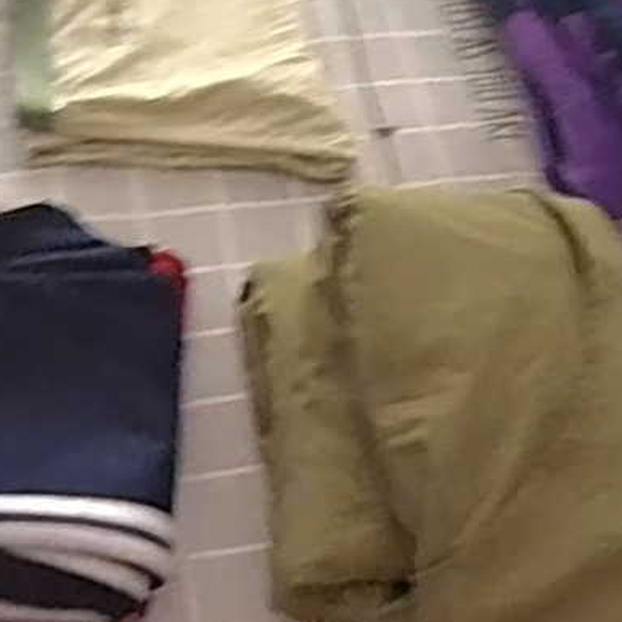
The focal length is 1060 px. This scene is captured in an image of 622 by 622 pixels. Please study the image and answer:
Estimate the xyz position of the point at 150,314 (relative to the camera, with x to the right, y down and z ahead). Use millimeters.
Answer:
(-98, 1, 641)

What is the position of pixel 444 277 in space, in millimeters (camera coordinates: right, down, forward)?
(71, -19, 583)

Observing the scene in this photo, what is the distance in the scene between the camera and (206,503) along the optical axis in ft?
2.17

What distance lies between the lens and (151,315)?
0.64 m

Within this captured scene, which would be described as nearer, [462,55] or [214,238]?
[214,238]

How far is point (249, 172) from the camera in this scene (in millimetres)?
772

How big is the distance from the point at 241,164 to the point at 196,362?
15.8 cm

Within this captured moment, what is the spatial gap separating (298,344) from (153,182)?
0.21 metres

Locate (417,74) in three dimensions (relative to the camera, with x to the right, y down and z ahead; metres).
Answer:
(0.084, -0.188, 0.837)

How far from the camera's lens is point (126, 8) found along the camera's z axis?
80.7cm

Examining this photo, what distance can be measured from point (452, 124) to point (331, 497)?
0.36 m

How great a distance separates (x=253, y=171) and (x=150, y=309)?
0.17 meters

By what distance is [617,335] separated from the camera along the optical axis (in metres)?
0.62

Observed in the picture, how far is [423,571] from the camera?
555 millimetres

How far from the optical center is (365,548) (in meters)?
0.56

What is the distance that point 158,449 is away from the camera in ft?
2.04

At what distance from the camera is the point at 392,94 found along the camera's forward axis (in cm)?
83.2

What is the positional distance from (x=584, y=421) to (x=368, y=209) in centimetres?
16.1
